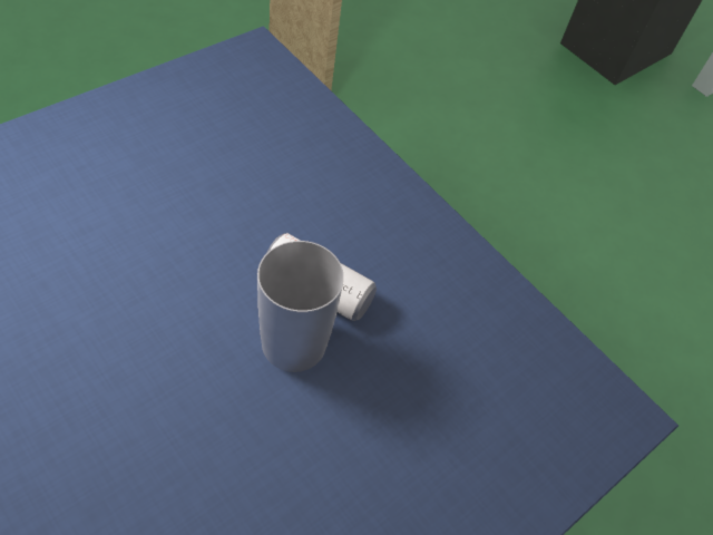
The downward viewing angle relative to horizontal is 54 deg.
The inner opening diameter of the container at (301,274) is 0.09 meters.
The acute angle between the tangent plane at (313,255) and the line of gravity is 1 deg.
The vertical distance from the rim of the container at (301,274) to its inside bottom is 0.14 meters.
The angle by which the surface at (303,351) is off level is 87 deg.
